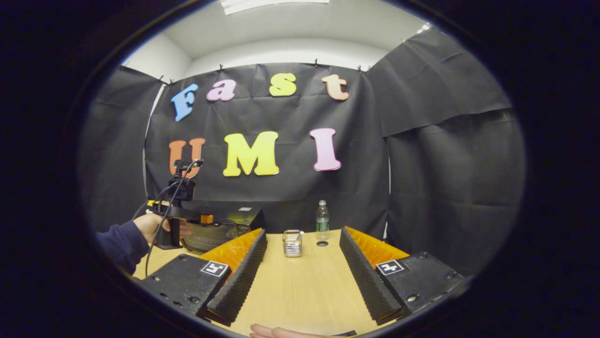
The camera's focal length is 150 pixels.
**Question:** From where this photo was taken, how far away is point [313, 105], in centimetres?
**Answer:** 91.5

**Question:** How much distance separates the camera from point [309, 59], in centimetres?
**Answer:** 94.2

**Question:** Find the depth of point [320, 161]. In centimetres, please.
**Answer:** 90.3

**Question:** How far back from the lens is point [221, 166], in centimetres?
**Answer:** 84.8

